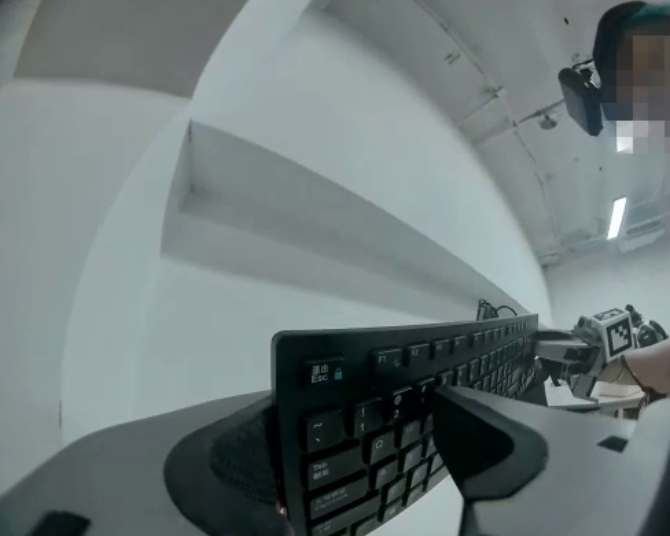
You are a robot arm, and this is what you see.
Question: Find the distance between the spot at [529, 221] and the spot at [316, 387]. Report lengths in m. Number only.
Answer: 3.676

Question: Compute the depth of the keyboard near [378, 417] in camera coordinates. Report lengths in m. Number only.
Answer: 0.082

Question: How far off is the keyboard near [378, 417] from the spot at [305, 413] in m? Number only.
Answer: 0.037

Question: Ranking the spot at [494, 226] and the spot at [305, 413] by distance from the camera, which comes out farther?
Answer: spot at [494, 226]

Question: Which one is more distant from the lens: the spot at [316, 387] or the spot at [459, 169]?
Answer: spot at [459, 169]

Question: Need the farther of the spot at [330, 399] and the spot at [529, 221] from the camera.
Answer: spot at [529, 221]

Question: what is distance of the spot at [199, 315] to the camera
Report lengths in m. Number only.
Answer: 0.313

